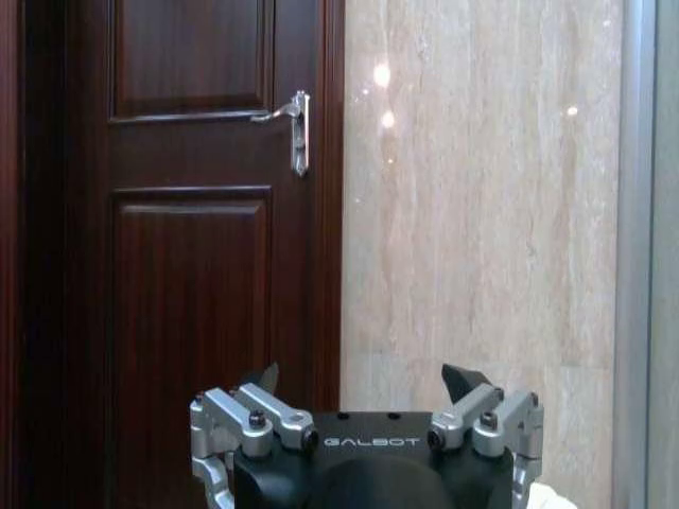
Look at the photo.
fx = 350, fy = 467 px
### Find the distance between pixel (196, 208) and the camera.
83.2cm.

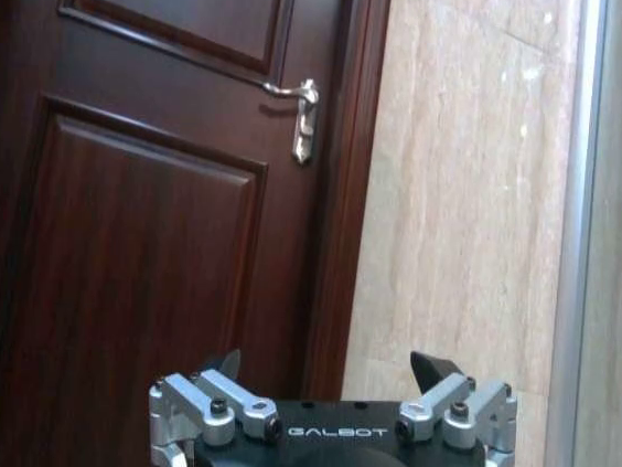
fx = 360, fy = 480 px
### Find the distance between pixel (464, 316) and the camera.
74.6cm.

